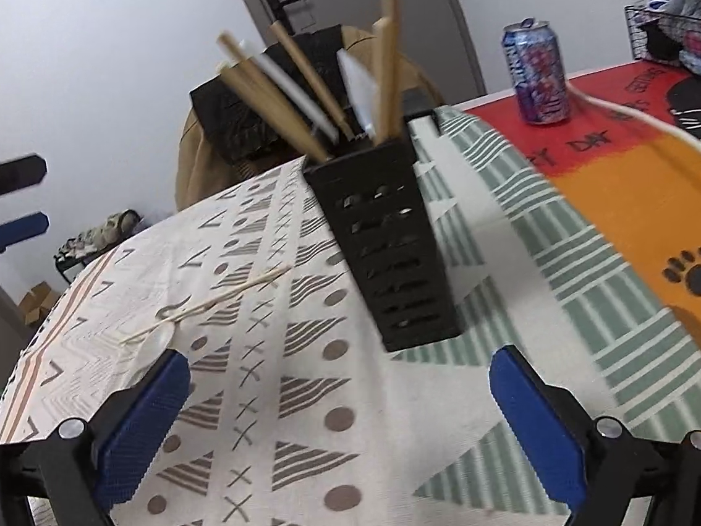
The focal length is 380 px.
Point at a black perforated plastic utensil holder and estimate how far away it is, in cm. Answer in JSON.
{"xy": [366, 192], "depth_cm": 15.8}
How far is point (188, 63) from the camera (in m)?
1.510
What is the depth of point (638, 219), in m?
0.215
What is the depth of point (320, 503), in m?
0.153
